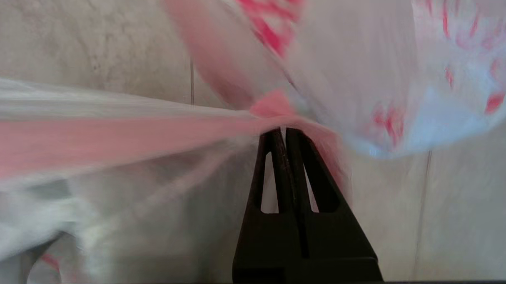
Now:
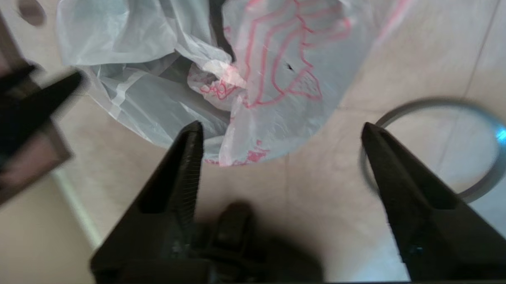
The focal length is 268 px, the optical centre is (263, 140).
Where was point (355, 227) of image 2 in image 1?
out of view
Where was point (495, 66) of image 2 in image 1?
[440, 256]
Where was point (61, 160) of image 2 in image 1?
out of view
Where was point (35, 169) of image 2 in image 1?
out of view
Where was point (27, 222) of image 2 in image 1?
out of view
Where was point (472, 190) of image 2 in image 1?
out of view
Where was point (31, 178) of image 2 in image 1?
out of view
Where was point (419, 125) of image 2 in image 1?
out of view
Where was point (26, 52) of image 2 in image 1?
out of view
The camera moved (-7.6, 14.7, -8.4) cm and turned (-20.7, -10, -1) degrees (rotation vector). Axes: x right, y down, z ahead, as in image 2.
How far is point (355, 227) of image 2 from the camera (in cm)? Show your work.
In image 1: out of view, so can't triangulate
Depth ≈ 65.4 cm
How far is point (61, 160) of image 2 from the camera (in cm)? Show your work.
In image 1: out of view, so can't triangulate
Depth ≈ 72.2 cm
